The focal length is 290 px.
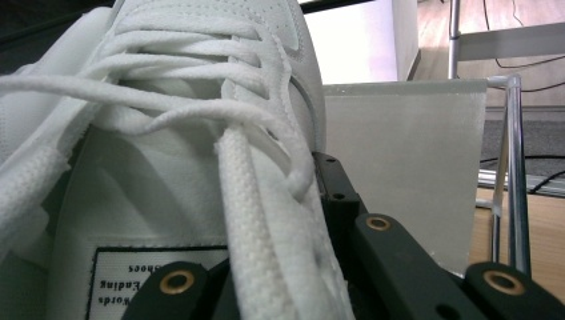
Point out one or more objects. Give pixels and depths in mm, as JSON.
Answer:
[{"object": "tongue label", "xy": [116, 275], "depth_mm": 91}]

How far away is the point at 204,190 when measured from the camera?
0.319 feet

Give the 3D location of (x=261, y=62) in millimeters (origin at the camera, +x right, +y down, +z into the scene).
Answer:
(-7, -33, 97)

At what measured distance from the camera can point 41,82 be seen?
0.080m

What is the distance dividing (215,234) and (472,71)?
2244mm

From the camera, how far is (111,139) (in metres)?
0.098

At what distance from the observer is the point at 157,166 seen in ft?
0.320

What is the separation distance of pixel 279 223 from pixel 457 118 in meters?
0.285

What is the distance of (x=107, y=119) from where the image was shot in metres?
0.088

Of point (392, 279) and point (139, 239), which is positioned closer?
point (392, 279)

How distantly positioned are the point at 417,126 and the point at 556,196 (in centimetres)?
28.2

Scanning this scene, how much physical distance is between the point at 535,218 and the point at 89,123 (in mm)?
495

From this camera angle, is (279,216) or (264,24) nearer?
(279,216)

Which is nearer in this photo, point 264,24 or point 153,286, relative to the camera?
point 153,286

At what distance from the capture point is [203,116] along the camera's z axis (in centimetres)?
7.9

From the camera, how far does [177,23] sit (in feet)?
0.333

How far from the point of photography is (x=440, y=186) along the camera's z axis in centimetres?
22.4

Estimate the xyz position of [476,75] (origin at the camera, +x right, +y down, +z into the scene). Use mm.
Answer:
(1230, -533, 1819)
